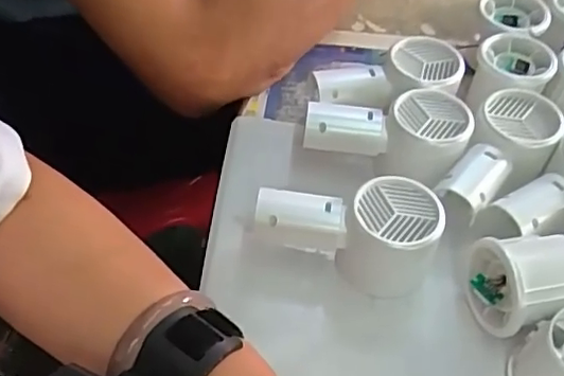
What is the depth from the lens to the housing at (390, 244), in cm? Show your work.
Edges: (412, 179), (366, 293)
Physical size across the line of sight ≈ 7.8 cm
Size in the image = √((412 − 366)² + (293 − 179)²) = 123 px
Focal length ≈ 620 px
Distance from the camera = focal length × physical size ÷ size in the image = 620 × 7.8 ÷ 123 = 39.3 cm
